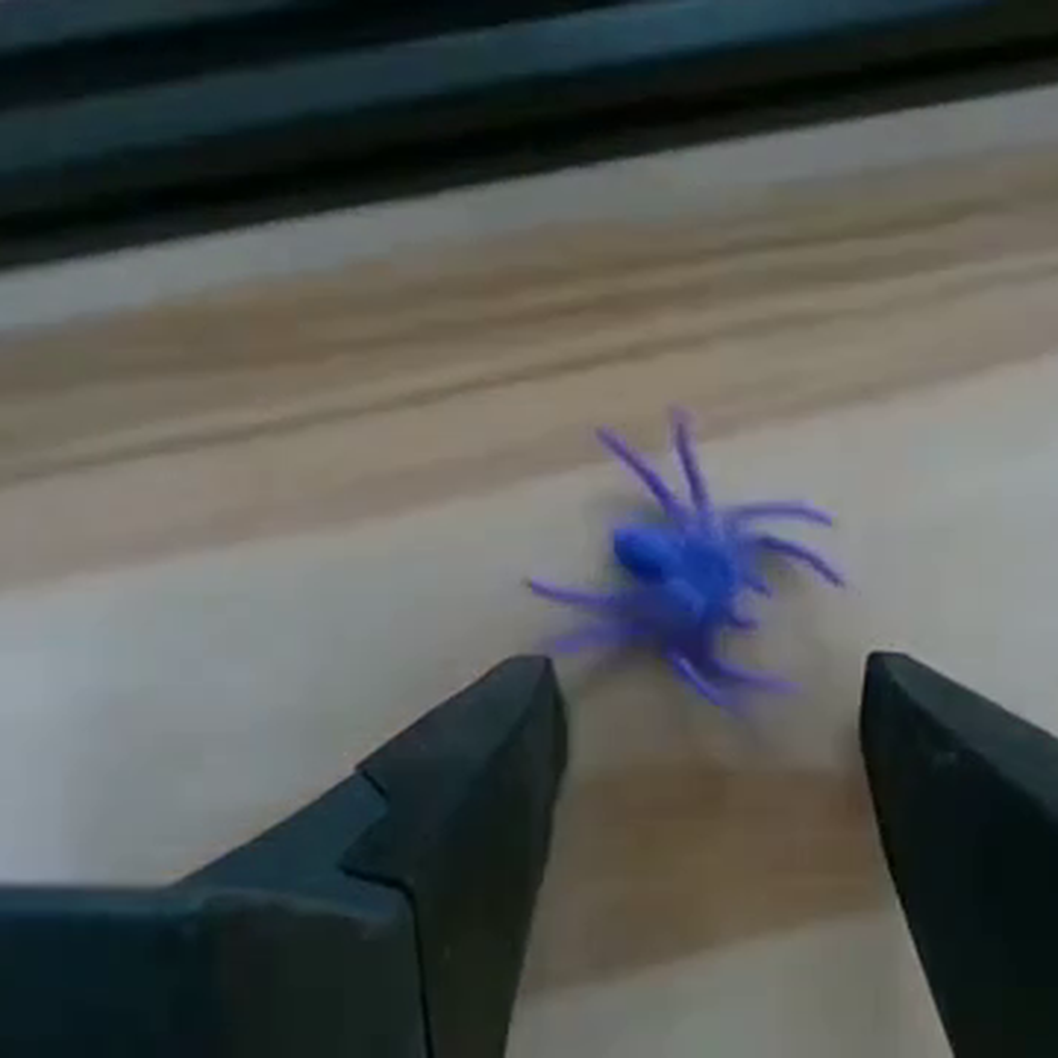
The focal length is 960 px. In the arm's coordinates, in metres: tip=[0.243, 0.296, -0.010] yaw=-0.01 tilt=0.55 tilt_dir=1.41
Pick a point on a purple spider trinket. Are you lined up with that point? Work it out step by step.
Purple spider trinket: at (689, 556)
Going straight down, the gripper lands at: (718, 703)
Gap right in the image ≈ -0.004 m
Gap up in the image ≈ 0.017 m
Image right, in the arm's axes = (cos(yaw), sin(yaw)) = (cos(-0.01), sin(-0.01)) = (1.000, -0.010)
Image up, in the arm's axes = (-sin(yaw), cos(yaw)) = (0.010, 1.000)
Move = gap right · image right + gap up · image up = -0.004 · (1.000, -0.010) + 0.017 · (0.010, 1.000) = (-0.004, 0.017) m
Target = tip + move = (0.243, 0.296) + (-0.004, 0.017) = (0.239, 0.313) m
Length of the move = √((-0.004)² + 0.017²) = 0.017 m
Lined up (within 0.02 m)? 0.017 < 0.02, so yes
